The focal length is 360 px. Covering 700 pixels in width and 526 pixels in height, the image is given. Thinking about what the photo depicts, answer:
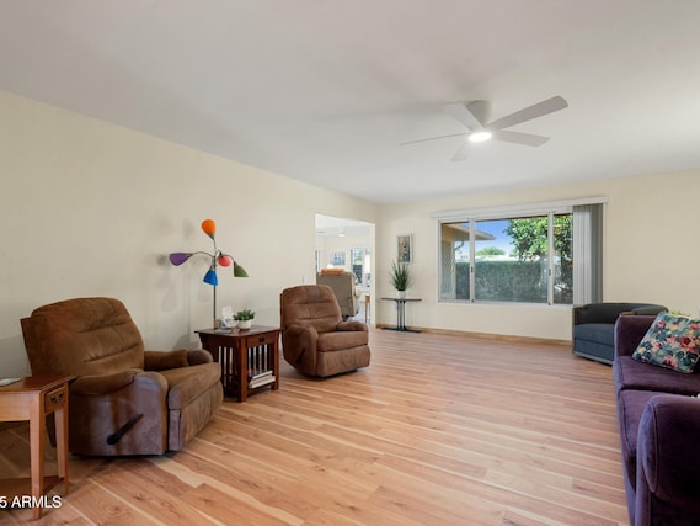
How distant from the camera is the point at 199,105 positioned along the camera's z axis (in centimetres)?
299

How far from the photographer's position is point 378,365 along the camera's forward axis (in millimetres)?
4523

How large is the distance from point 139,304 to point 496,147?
3.98 meters

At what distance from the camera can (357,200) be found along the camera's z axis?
22.2ft

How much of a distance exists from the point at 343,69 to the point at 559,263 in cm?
484

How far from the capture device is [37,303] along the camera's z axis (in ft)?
9.63

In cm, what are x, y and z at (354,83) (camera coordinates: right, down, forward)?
(4, -128, 258)

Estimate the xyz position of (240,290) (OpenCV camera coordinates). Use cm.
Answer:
(-134, 33, 455)

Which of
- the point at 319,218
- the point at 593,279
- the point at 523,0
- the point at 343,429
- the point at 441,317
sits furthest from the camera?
the point at 319,218

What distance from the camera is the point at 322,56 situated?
2268 millimetres

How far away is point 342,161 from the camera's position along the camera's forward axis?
4.45 metres

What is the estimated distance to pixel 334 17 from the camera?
1.93 metres

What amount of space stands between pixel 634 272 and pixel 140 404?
6.02 meters

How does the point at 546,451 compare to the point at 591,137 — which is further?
the point at 591,137

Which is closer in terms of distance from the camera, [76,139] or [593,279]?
[76,139]

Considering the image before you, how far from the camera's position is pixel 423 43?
6.96ft

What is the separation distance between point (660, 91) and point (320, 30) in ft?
8.34

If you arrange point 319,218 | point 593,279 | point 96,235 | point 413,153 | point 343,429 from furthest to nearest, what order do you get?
point 319,218 → point 593,279 → point 413,153 → point 96,235 → point 343,429

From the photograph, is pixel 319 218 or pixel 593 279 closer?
pixel 593 279

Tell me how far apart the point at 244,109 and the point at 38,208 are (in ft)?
5.81

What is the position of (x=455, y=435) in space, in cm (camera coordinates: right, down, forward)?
(76, 123, 255)

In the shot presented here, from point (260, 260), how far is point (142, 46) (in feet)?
9.40

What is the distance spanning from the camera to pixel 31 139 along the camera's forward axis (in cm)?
292
